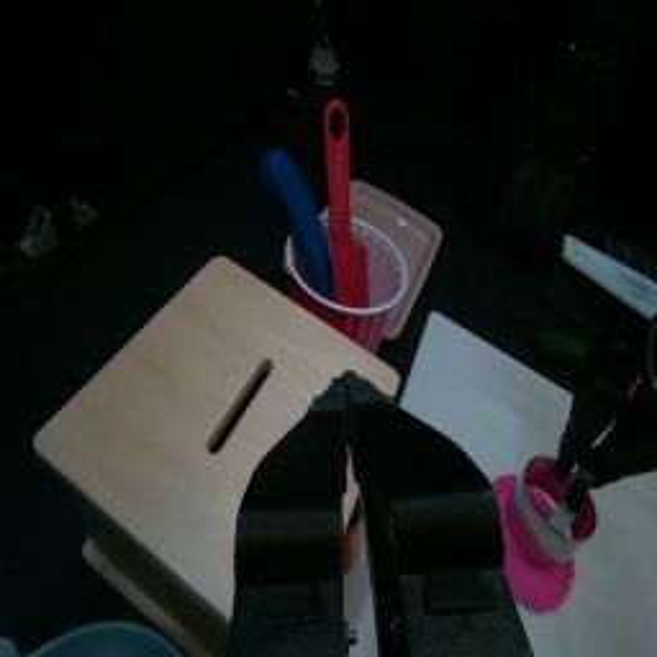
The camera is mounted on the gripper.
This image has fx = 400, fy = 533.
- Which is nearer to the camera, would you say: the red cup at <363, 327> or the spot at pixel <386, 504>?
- The spot at pixel <386, 504>
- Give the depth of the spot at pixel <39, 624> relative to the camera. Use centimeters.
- 24.2 centimeters
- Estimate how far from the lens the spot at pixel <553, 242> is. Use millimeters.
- 578 millimeters
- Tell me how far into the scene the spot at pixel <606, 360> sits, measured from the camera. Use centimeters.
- 27.3 centimeters
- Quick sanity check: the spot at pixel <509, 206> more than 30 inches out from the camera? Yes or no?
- No
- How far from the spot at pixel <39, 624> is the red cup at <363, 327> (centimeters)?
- 25.0 centimeters
